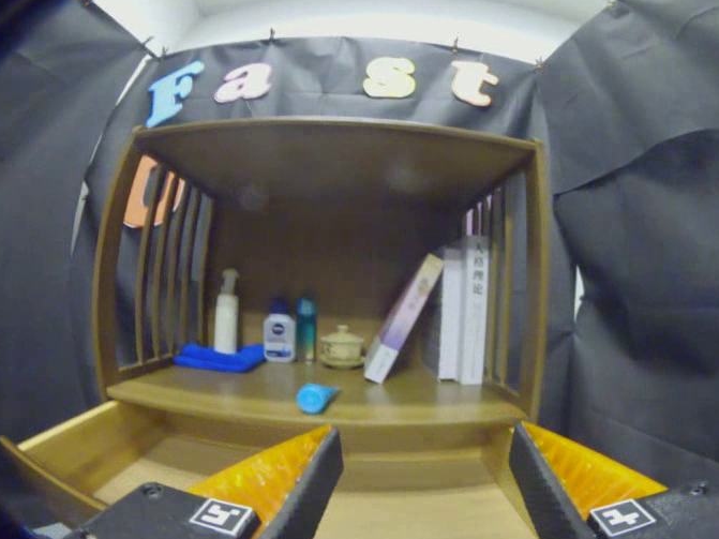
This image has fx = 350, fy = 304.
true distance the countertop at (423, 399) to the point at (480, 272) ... 24 cm.
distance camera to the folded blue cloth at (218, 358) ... 55 cm.
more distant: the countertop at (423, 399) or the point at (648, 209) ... The point at (648, 209).
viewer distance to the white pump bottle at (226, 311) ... 65 cm.
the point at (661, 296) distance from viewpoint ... 57 cm.
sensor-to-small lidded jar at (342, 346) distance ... 61 cm.
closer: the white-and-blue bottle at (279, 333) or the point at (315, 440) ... The point at (315, 440).
